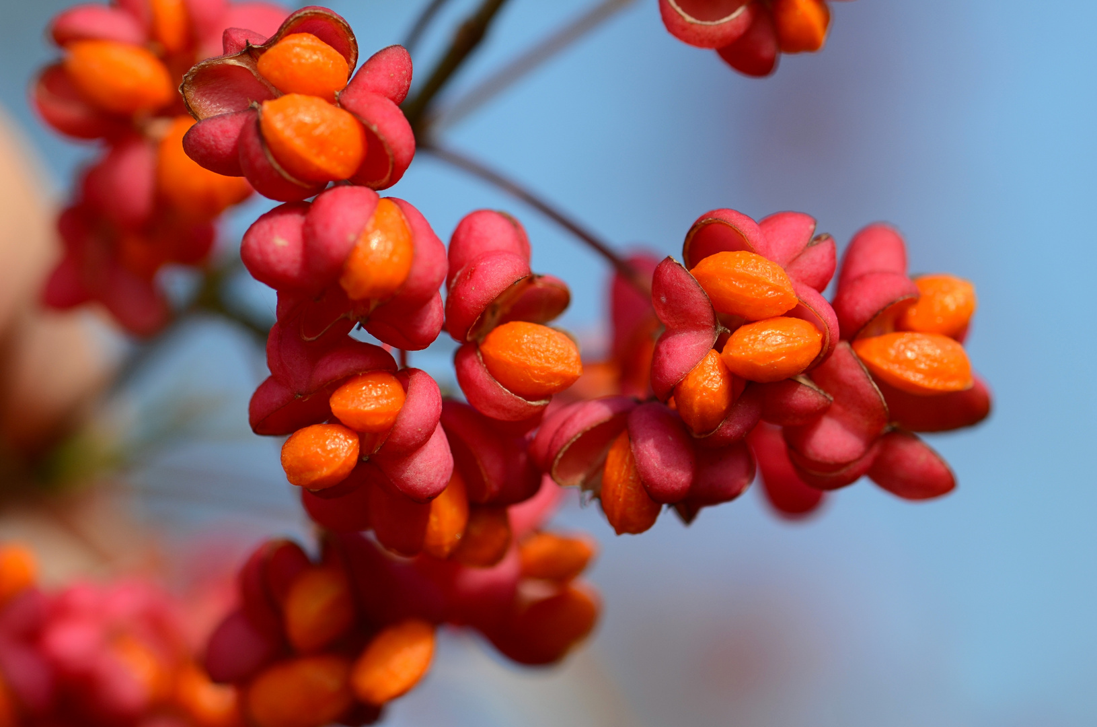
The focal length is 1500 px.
please estimate depth for the surface at (820, 248)
(Unit: mm) No need to be exact. Answer: The surface at (820, 248) is at a depth of 88 millimetres.
The red-pink fruit husk @ (679, 325) is how far from the thin twig @ (542, 210)? (Unit: mm) No need to be exact. Answer: The distance separating the thin twig @ (542, 210) and the red-pink fruit husk @ (679, 325) is roughly 24 millimetres.
From the camera, how far is the red-pink fruit husk @ (679, 325)? (Unit: mm) No need to be exact. Answer: The red-pink fruit husk @ (679, 325) has a depth from the camera of 86 millimetres.
From where this photo was taken, how far away is the surface at (264, 578)? (Unit: mm) No need to be exact. Answer: The distance from the camera to the surface at (264, 578) is 102 millimetres.
